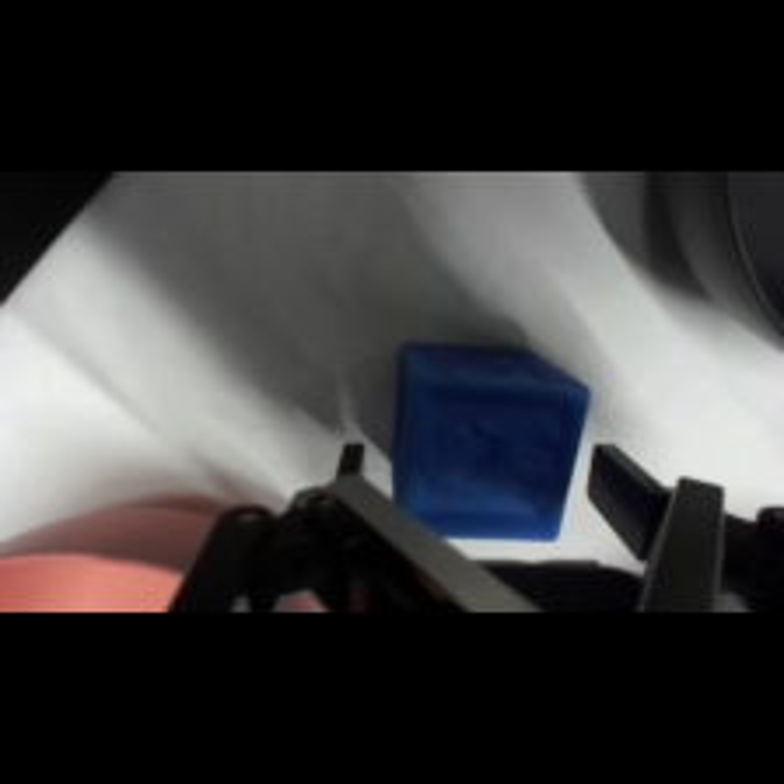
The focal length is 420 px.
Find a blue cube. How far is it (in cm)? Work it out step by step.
Position in the image: (484, 439)
Endpoints: (398, 437), (576, 451)
Size in the image = sqrt((576 - 398)^2 + (451 - 437)^2) = 179 px
Actual size: about 5.6 cm
Distance = focal length * actual size / size in the image = 420 * 5.6 / 179 = 13.1 cm
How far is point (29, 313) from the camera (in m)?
0.158
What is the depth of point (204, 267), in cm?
15.4
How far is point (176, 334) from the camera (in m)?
0.161
